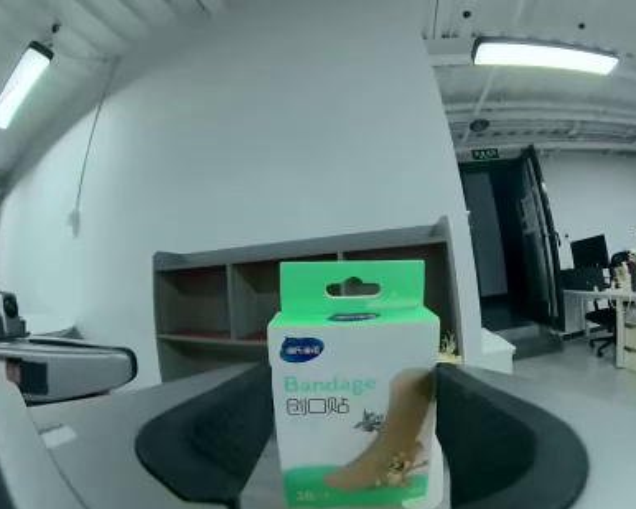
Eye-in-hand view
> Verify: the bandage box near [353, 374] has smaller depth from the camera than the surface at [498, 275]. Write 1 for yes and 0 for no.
1
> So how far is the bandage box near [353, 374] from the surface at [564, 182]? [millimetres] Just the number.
4188
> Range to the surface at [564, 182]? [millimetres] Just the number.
2364
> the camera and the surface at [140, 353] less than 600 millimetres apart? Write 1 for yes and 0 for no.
0
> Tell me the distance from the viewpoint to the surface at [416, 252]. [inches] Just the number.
24.6
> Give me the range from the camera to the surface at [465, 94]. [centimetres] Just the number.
183.6
